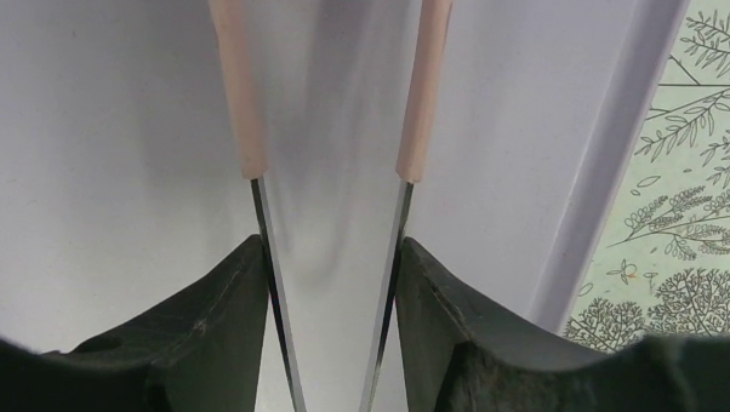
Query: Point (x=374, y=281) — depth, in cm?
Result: 19.6
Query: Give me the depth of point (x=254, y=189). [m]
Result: 0.169
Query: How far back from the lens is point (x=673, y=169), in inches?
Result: 8.1
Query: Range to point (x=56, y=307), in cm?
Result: 17.4
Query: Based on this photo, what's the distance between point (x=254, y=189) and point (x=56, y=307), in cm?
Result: 8.0
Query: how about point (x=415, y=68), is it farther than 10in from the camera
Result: No.
